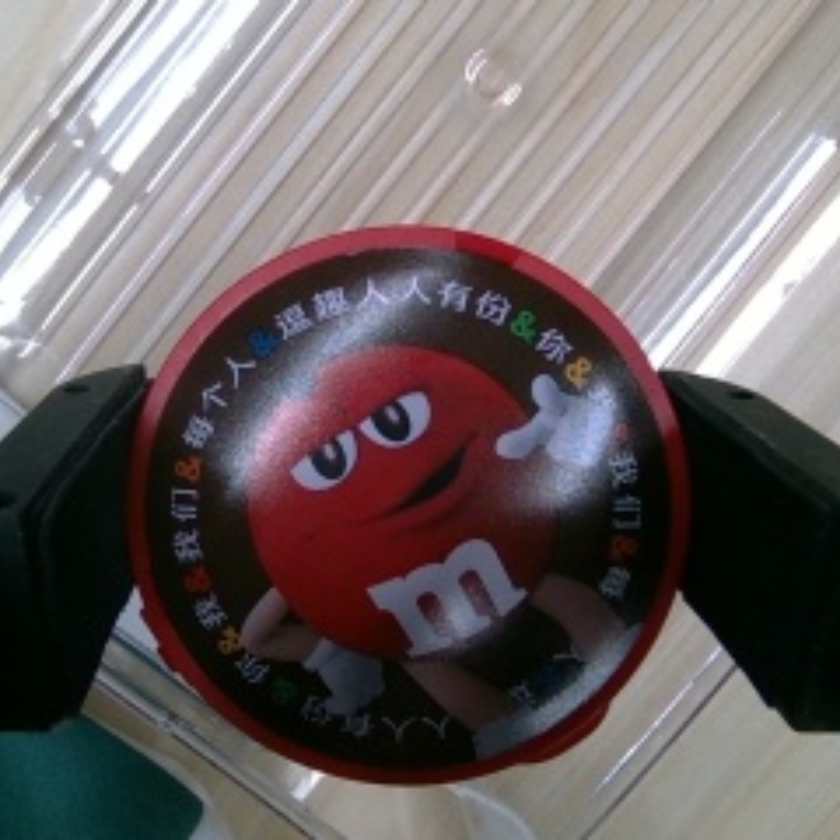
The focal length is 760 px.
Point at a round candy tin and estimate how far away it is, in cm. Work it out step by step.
Location: (407, 519)
Endpoints: (131, 505), (684, 505)
Apparent size = 684 - 131 = 553 px
Physical size ≈ 6.5 cm
Depth = focal length * physical size / apparent size = 760 * 6.5 / 553 = 8.9 cm
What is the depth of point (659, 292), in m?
0.180
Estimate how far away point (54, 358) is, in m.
0.178
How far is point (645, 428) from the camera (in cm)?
8.8
